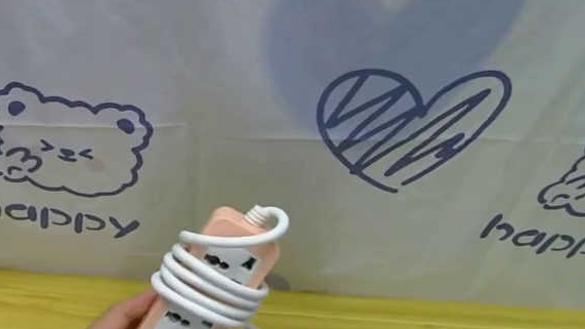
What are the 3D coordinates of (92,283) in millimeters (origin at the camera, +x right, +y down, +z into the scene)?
(-276, 183, 672)

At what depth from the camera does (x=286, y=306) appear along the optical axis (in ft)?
2.307

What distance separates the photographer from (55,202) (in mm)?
584

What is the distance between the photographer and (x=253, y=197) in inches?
23.57

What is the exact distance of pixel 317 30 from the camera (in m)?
0.470

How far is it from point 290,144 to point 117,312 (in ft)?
0.940

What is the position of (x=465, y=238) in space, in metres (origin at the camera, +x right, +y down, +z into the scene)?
(0.210, 0.103, 0.671)

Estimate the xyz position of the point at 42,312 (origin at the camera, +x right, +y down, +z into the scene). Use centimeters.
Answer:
(-32.3, 21.3, 61.7)

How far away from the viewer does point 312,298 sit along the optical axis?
0.721m

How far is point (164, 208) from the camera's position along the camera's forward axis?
60.9 cm

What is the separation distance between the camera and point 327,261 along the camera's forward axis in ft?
2.268

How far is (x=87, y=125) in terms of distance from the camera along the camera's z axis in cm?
52.2

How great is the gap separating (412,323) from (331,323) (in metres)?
0.107

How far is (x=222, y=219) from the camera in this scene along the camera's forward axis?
0.311 meters
